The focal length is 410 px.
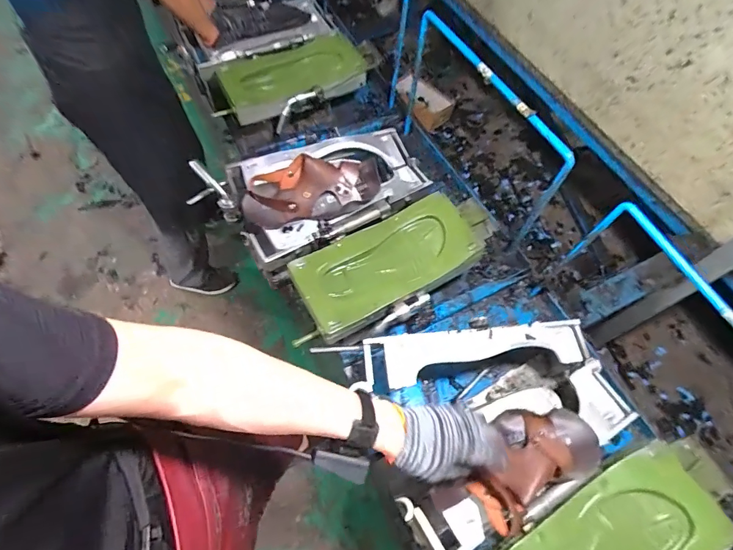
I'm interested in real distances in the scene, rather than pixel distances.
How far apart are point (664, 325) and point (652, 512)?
56.42 inches

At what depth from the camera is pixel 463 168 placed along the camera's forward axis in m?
2.089

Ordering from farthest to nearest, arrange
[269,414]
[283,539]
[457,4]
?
[457,4], [283,539], [269,414]

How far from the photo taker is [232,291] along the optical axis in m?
1.844

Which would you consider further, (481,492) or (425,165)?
(425,165)

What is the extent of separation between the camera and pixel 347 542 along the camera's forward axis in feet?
4.439

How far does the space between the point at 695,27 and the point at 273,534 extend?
6.316 ft

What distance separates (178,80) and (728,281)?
245.2cm

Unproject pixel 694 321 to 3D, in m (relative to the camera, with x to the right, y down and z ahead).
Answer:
(1.399, 0.197, 1.748)

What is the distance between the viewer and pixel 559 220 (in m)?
2.056

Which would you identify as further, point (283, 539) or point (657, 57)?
point (283, 539)

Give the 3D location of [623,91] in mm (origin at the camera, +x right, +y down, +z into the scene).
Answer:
(814, -580, 1297)

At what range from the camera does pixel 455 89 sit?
91.29 inches

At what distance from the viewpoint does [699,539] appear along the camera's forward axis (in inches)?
24.33

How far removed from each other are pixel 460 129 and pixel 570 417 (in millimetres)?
1913

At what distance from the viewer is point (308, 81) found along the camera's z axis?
116.8 centimetres

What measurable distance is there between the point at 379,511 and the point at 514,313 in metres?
0.869

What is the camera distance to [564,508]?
643mm

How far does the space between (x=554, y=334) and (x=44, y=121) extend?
2604 millimetres

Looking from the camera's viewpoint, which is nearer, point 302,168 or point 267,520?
point 302,168

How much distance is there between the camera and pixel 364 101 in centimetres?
129.4

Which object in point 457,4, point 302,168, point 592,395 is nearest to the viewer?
point 592,395

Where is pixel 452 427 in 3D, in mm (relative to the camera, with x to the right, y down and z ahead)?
(112, 197, 528)
